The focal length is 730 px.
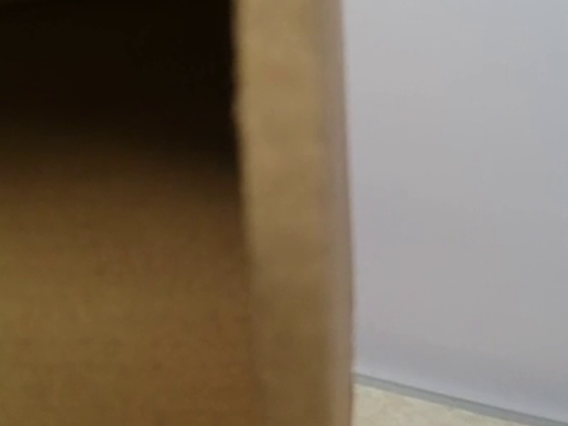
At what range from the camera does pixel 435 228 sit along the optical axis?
1.905 ft

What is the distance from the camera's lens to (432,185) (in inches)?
22.45

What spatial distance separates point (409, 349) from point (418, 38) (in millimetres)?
262

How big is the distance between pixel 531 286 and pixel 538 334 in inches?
1.79

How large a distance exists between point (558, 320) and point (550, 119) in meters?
0.169

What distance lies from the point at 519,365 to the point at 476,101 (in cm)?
23.0

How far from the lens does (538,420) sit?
0.589 meters

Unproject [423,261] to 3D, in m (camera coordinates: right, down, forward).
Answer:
(0.114, 0.040, 0.591)

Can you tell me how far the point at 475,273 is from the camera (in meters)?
0.584

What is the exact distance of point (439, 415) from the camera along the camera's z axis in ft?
1.872

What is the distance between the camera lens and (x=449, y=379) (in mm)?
619

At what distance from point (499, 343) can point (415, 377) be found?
8.1 cm

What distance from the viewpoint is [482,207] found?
0.566 m

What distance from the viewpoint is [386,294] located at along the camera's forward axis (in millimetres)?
609

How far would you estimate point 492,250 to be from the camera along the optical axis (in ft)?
1.886

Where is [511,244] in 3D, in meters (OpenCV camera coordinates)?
(0.182, 0.025, 0.570)

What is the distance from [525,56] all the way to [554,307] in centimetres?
20.6

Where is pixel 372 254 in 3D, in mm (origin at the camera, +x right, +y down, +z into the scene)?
(73, 34, 600)
